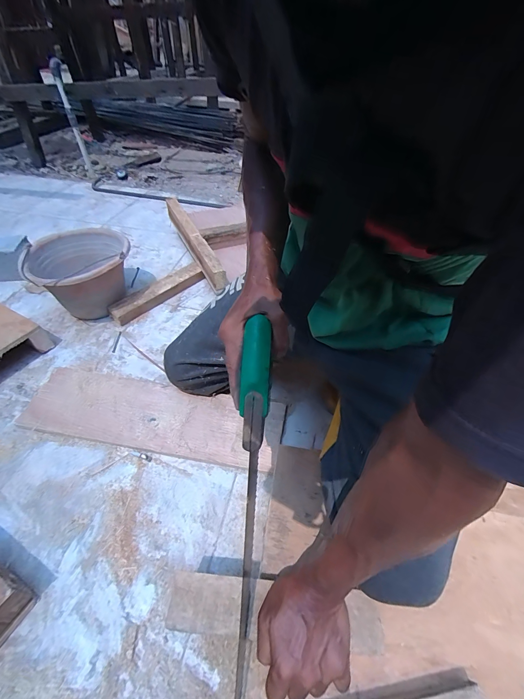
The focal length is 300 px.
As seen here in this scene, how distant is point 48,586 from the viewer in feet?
1.478

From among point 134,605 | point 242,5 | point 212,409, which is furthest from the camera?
point 212,409

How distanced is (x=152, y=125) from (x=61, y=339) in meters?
2.223

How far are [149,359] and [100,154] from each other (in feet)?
5.968

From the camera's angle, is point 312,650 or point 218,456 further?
point 218,456

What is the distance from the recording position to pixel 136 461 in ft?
1.886

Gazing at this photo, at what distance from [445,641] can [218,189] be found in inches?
72.52

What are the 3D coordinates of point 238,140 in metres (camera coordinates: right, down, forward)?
(-0.155, -1.407, 2.034)

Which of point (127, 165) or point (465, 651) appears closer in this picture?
point (465, 651)

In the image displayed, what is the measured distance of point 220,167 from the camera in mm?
1850

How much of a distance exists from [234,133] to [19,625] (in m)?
2.510

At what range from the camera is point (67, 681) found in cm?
38.6

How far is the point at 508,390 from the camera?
0.135 metres

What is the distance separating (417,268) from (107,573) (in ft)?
1.939

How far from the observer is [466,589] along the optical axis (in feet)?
1.289

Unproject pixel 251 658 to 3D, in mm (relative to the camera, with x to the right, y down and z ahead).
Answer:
(-13, 360, 352)

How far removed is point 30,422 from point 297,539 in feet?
1.859

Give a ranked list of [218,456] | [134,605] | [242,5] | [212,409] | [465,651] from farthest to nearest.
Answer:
[212,409] > [218,456] > [134,605] > [465,651] > [242,5]

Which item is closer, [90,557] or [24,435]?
[90,557]

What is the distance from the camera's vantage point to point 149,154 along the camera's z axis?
6.673ft

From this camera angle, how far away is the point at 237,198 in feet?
4.650

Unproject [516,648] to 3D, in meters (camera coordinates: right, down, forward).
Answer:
(0.302, 0.356, 0.360)

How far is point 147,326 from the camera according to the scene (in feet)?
2.715
